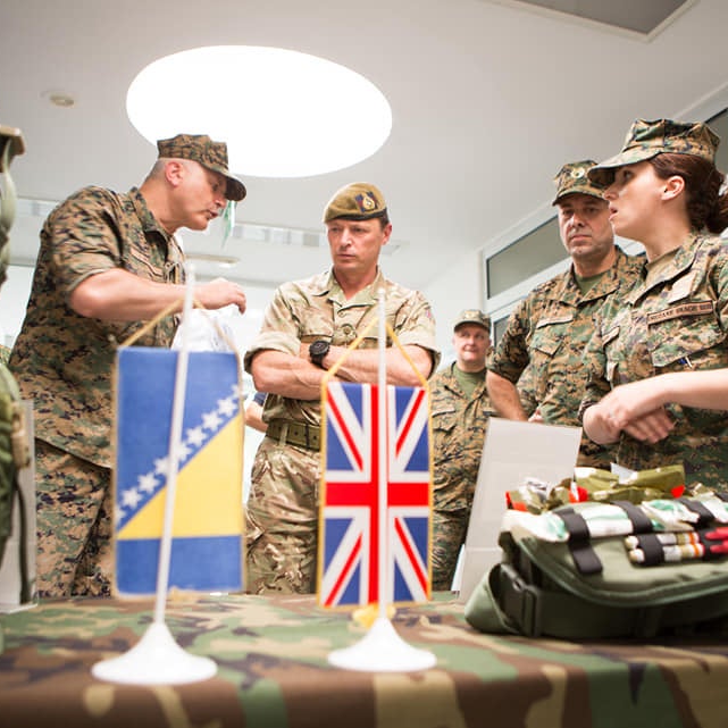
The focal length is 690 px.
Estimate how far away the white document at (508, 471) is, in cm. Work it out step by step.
Edge pixels: (503, 418), (464, 602)
Actual size ≈ 30.8 cm
Size in pixels = √((503 - 464)² + (602 - 418)²) = 188 px
Distance from the camera = focal length × actual size / size in pixels = 690 × 30.8 / 188 = 113.0 cm
